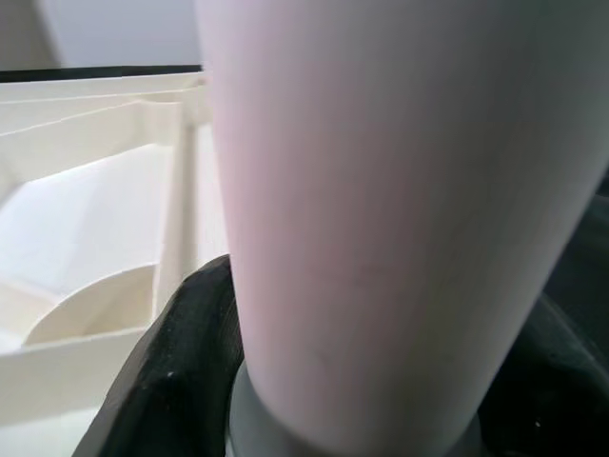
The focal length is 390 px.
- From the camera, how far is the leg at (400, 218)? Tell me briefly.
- 4.4 cm, roughly.
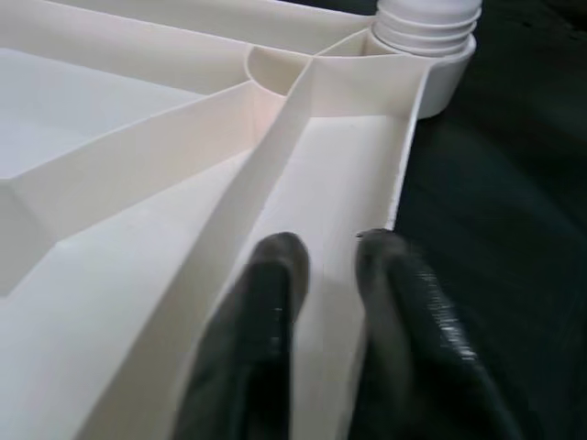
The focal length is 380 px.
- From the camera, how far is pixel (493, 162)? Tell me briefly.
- 19.2 cm, roughly.
